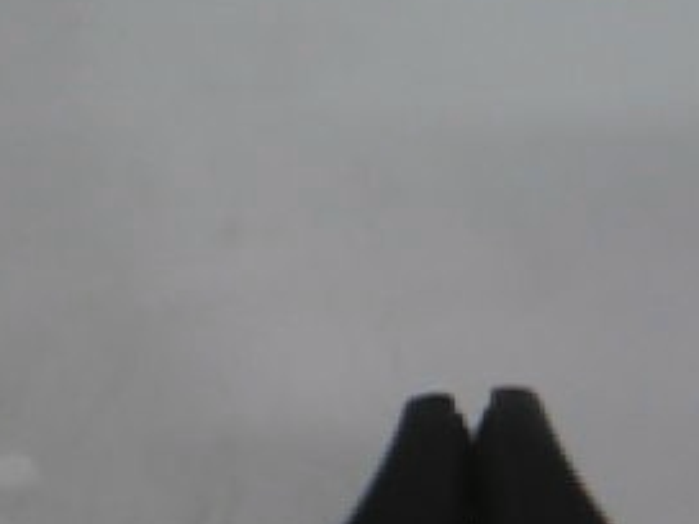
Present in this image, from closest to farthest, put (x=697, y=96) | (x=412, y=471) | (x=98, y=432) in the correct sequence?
(x=412, y=471), (x=697, y=96), (x=98, y=432)

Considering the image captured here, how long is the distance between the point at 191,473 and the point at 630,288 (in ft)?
0.330

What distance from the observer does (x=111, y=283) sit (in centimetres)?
28.4

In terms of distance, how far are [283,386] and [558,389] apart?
0.058 metres

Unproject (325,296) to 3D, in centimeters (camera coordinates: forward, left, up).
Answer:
(27.0, 0.5, -0.7)

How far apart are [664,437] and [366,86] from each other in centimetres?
9.6

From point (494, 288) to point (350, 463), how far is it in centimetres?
4.7

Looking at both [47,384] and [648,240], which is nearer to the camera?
[648,240]

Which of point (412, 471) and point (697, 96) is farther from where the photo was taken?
point (697, 96)

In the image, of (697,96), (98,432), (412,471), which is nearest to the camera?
(412,471)

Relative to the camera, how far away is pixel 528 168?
0.844ft

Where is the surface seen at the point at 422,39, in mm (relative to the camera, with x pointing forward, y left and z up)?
(266, -15, 48)

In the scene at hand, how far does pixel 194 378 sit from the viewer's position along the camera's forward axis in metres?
0.277

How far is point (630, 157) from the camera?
251 millimetres

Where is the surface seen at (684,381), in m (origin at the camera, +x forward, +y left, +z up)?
(0.247, -0.066, -0.024)

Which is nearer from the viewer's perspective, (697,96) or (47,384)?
(697,96)

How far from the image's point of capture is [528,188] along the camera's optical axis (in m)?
0.257

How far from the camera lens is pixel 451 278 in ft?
0.858

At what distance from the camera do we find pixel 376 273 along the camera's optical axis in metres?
0.266

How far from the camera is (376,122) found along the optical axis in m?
0.268

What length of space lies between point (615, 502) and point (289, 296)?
80 millimetres

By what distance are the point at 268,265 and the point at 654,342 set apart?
0.083 meters

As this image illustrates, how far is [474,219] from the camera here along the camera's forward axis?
261 mm
